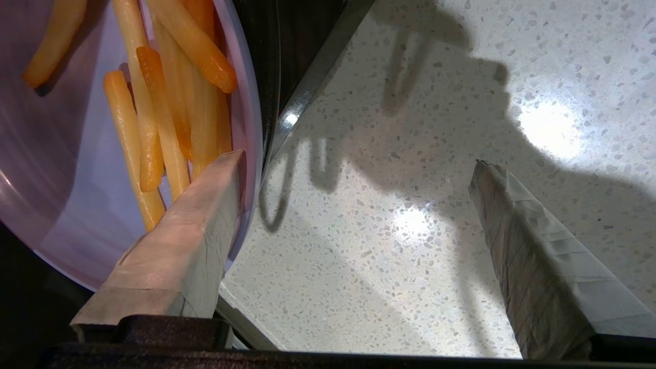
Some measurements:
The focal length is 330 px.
Query: Is the camera more than 0.07 m away from the point at (562, 188)?
Result: Yes.
Query: Tell me the distance between the point at (240, 308) and the point at (498, 114). In m, please.
Result: Around 0.26 m.
Query: Straight-line distance, the point at (200, 135) to the point at (586, 216)? In m, please.
Result: Around 0.19 m.
